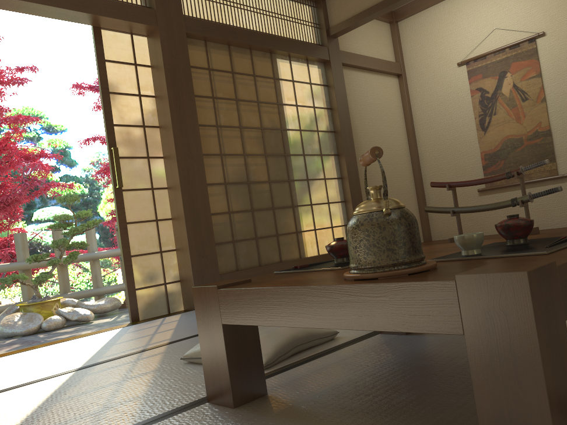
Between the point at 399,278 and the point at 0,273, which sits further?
the point at 0,273

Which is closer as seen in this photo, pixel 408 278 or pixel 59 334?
pixel 408 278

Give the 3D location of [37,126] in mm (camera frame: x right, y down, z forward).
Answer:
(-4525, -1585, 9508)

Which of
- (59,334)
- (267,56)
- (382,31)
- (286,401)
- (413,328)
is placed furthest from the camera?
(382,31)

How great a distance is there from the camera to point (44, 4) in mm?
3473

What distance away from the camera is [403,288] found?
1020mm

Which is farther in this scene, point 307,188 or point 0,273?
point 0,273

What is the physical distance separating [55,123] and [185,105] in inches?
261

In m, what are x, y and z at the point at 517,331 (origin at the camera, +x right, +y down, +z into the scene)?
(0.39, 0.20, 0.86)

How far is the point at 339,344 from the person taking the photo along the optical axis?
2.06 metres

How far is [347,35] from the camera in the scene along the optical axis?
5.85 m

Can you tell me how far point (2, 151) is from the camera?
6.59 meters

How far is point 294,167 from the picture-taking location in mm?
5022

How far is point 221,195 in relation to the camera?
438 centimetres

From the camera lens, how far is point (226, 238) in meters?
4.36

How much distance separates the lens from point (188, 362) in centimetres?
214

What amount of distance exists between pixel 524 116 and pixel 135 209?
408cm

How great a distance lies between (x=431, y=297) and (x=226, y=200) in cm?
352

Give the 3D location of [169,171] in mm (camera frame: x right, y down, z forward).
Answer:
(-904, -324, 4100)

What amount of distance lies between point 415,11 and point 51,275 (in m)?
5.06

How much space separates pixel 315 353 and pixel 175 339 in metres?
1.04

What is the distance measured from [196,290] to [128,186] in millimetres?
2585

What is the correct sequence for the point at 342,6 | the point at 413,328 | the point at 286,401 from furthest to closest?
the point at 342,6
the point at 286,401
the point at 413,328
